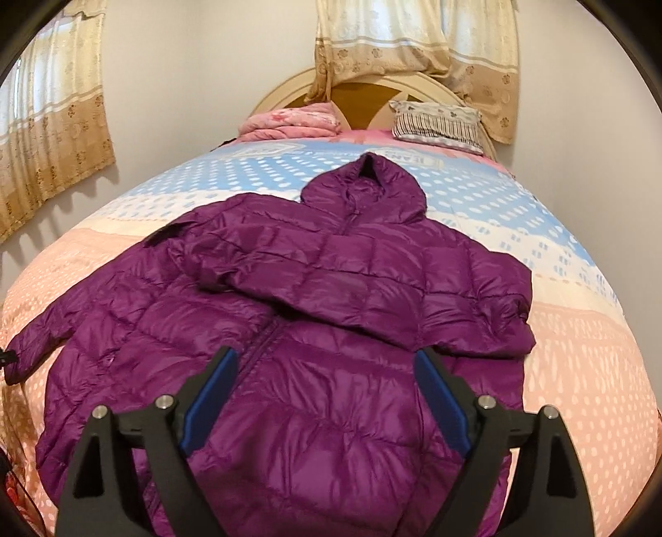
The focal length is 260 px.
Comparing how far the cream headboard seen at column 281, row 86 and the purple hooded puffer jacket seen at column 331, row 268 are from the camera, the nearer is the purple hooded puffer jacket.
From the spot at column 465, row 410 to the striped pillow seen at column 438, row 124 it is 156 centimeters.
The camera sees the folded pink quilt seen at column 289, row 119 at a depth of 119 centimeters.
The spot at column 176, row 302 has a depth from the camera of 23 centimeters.
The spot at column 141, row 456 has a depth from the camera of 11 centimeters.
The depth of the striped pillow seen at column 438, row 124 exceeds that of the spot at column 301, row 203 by 75 centimeters.
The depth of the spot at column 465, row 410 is 6 centimeters.
